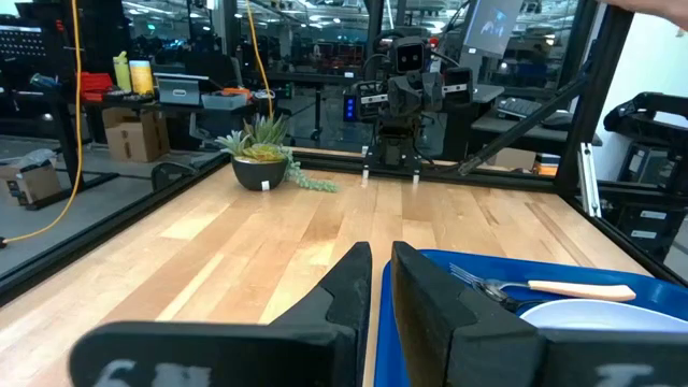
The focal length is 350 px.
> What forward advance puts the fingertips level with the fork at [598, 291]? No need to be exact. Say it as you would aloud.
twenty-four centimetres
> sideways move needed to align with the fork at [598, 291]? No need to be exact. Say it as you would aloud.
twenty-eight centimetres to the right
